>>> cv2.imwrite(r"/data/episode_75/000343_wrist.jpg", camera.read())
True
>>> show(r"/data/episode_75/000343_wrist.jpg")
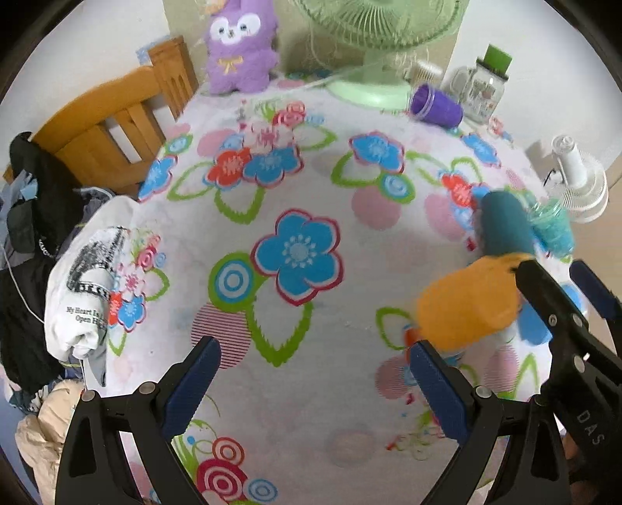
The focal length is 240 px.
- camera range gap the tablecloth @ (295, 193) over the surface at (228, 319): 0.049 metres.
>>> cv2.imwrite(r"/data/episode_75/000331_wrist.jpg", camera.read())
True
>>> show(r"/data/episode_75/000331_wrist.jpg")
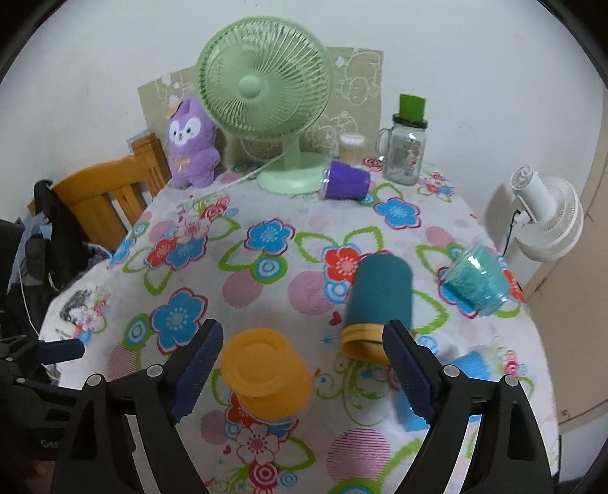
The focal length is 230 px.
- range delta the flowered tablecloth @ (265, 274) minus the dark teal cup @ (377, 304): 0.103 metres.
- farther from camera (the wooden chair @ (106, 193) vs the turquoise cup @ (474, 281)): The wooden chair.
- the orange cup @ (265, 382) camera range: 0.135 metres.
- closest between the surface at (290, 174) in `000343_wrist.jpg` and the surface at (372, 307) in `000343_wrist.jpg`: The surface at (372, 307) in `000343_wrist.jpg`.
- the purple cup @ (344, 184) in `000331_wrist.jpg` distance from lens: 0.367 metres.
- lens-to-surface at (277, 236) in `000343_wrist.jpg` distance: 0.231 metres.
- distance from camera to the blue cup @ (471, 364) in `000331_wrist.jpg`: 0.139 metres.
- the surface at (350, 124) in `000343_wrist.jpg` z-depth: 0.300 metres.
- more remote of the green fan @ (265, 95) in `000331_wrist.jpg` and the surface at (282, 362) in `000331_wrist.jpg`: The green fan @ (265, 95) in `000331_wrist.jpg`.
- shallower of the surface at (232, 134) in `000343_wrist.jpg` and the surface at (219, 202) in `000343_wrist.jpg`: The surface at (219, 202) in `000343_wrist.jpg`.
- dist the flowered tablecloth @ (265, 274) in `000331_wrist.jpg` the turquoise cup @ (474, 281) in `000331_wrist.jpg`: 0.259 metres.
